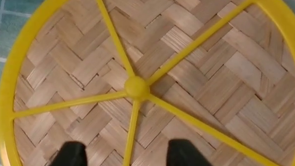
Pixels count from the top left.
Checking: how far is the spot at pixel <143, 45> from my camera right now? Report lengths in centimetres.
Looks like 29.1 centimetres.
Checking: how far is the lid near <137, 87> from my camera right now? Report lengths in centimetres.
Looks like 27.1 centimetres.
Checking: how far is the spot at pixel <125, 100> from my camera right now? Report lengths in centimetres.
Looks like 28.2 centimetres.
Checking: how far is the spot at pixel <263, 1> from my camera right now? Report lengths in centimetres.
Looks like 28.7 centimetres.
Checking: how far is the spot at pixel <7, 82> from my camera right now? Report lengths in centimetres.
Looks like 30.2 centimetres.
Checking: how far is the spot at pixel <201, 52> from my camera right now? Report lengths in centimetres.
Looks like 28.5 centimetres.
